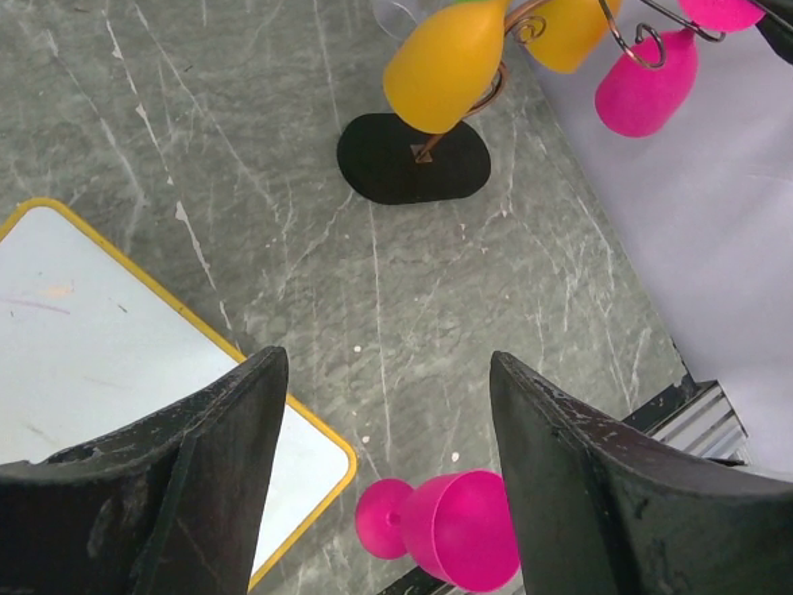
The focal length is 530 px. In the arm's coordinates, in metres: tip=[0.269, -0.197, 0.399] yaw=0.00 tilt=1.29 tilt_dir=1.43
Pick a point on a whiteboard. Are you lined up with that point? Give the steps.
Whiteboard: at (77, 347)
Going straight down, the gripper lands at: (212, 462)
Error right in the image ≈ -0.114 m
Error up in the image ≈ 0.064 m
Image right, in the arm's axes = (cos(yaw), sin(yaw)) = (cos(0.00), sin(0.00)) = (1.000, 0.000)
Image up, in the arm's axes = (-sin(yaw), cos(yaw)) = (0.000, 1.000)
Move = error right × image right + error up × image up = -0.114 × (1.000, 0.000) + 0.064 × (0.000, 1.000) = (-0.114, 0.064) m
New position = tip + move = (0.269, -0.197) + (-0.114, 0.064) = (0.155, -0.133) m
Distance to move = √((-0.114)² + 0.064²) = 0.131 m
Lined up (within 0.02 m)? 0.131 ≥ 0.02, so no
